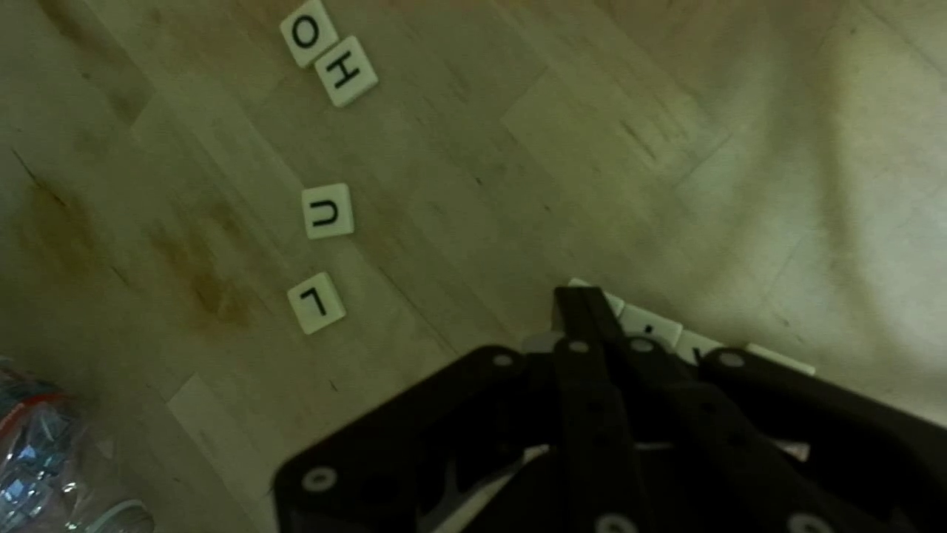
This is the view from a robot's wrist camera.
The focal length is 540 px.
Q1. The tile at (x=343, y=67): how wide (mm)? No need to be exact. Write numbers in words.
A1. Nineteen millimetres.

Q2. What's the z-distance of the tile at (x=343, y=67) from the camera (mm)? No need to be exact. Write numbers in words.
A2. One hundred ninety-seven millimetres.

